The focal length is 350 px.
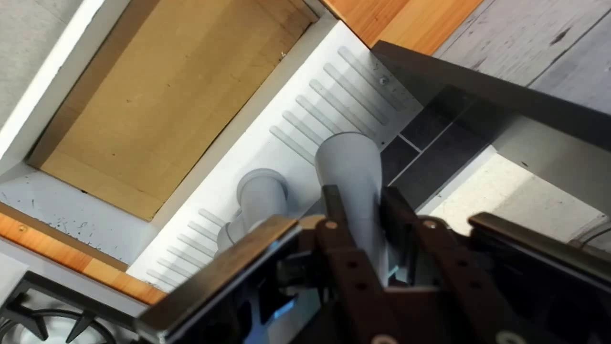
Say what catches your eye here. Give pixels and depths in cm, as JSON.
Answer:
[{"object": "sink", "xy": [52, 79], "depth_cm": 29.8}, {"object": "grey faucet spout", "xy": [351, 162], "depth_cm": 17.8}]

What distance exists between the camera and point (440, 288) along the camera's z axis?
9.4 centimetres

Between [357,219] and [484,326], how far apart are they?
0.085 m

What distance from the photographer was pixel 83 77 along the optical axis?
366 millimetres

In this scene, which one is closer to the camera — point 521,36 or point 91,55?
point 521,36

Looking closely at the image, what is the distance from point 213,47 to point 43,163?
0.761ft

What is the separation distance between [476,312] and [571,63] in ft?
0.619

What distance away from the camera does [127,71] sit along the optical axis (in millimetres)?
372

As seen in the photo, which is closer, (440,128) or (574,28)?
(574,28)

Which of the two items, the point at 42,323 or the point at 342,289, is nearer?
the point at 342,289

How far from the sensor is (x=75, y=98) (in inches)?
14.72

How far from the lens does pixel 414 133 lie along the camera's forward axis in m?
0.319

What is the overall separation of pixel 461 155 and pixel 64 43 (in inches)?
12.89

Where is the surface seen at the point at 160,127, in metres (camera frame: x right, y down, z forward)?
(-0.168, -0.052, 0.407)

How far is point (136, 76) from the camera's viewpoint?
37.6 centimetres

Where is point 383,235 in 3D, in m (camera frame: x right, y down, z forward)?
(0.035, 0.029, 0.159)

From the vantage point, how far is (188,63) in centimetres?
38.2

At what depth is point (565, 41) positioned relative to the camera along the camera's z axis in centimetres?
20.8
